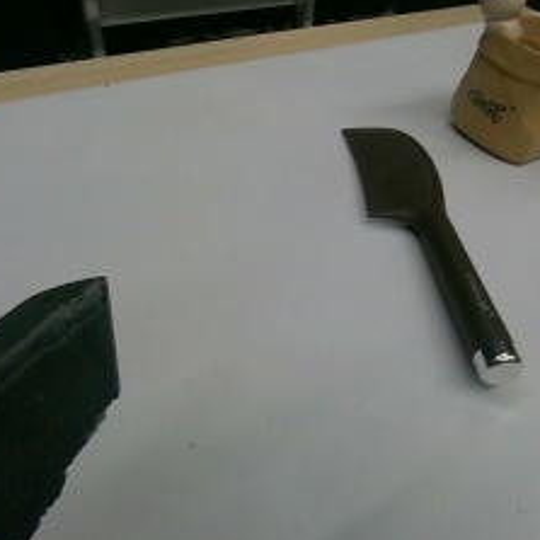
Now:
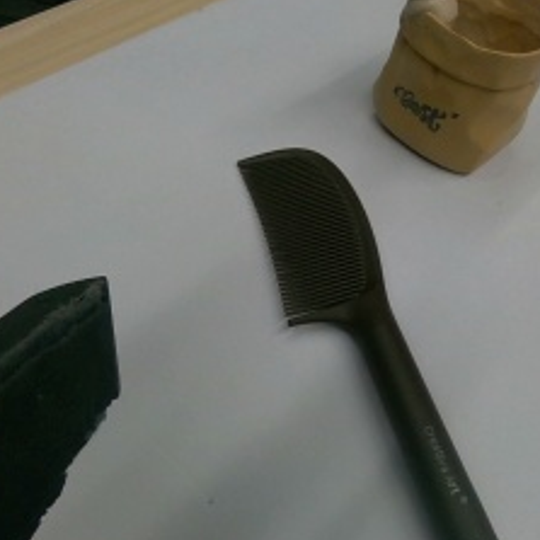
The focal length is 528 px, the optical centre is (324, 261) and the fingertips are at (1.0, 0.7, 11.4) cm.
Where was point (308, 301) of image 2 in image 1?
[385, 202]
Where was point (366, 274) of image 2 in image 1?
[432, 196]
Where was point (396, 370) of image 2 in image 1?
[452, 257]
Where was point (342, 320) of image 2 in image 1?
[410, 219]
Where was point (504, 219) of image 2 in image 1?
out of view
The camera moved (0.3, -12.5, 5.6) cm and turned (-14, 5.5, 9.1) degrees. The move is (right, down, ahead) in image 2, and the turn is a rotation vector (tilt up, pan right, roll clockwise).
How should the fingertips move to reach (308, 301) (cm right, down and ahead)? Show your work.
In image 1: (385, 202)
Lens distortion: small
With the camera's turn undone = (385, 202) rotated by (14, -5.5, -9.1) degrees = (315, 61)
Shift in y = 61 - 301 = -240 px
Pixels from centre = 61 - 261 = -200 px
Depth = (focal length * move down - pixels from centre * move ahead) / shift = (528 * (-12.5) - (-200) * 5.6) / (-240) = (-6600 - (-1120)) / (-240) = -5480 / (-240) = 22.8 cm
Right of the camera = (x - centre x) * depth / focal length = (308 - 324) * 22.8 / 528 = -0.7 cm
Down from the camera = (y - centre y) * depth / focal length = (301 - 261) * 22.8 / 528 = 1.7 cm
Offset = (right, down, depth) - fingertips = (-0.7, 1.7, 22.8) - (1.0, 0.7, 11.4) = (-1.7, 1.0, 11.4) cm
Between the fingers? no
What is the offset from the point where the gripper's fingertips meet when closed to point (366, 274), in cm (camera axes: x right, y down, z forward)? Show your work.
In image 1: (432, 196)
Lens distortion: small
With the camera's turn undone = (432, 196) rotated by (14, -5.5, -9.1) degrees = (363, 47)
Shift in y = 47 - 274 = -227 px
Pixels from centre = 47 - 261 = -214 px
Depth = (focal length * move down - pixels from centre * move ahead) / shift = (528 * (-12.5) - (-214) * 5.6) / (-227) = (-6600 - (-1198.4)) / (-227) = -5401.6 / (-227) = 23.8 cm
Right of the camera = (x - centre x) * depth / focal length = (366 - 324) * 23.8 / 528 = 1.9 cm
Down from the camera = (y - centre y) * depth / focal length = (274 - 261) * 23.8 / 528 = 0.6 cm
Offset = (right, down, depth) - fingertips = (1.9, 0.6, 23.8) - (1.0, 0.7, 11.4) = (0.9, -0.1, 12.4) cm
Between the fingers? no
